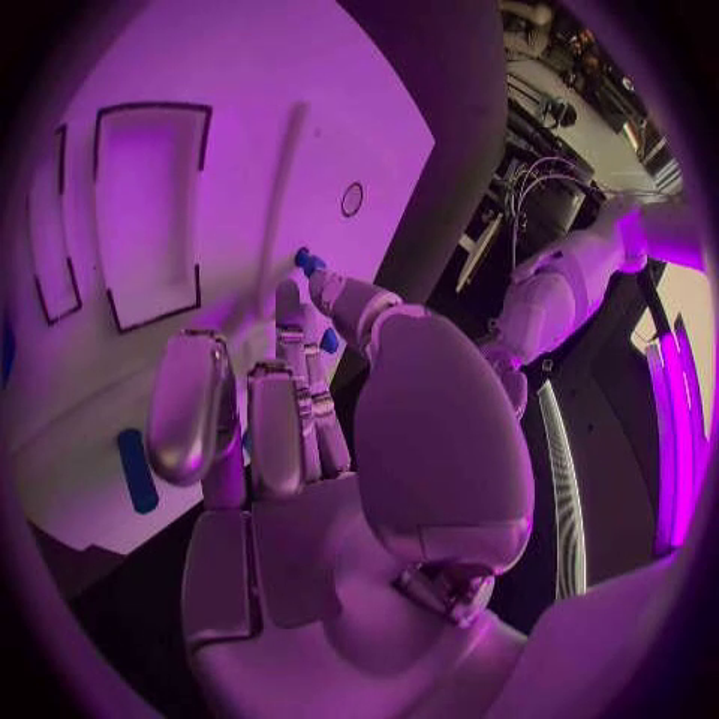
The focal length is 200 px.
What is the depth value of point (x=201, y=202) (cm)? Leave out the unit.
6.2
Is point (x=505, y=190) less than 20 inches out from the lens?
no
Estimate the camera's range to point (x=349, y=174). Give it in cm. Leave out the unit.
11.3
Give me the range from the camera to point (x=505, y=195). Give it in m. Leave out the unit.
0.866
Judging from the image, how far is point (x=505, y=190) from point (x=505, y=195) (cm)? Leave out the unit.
3.7
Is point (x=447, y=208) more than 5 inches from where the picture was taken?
yes
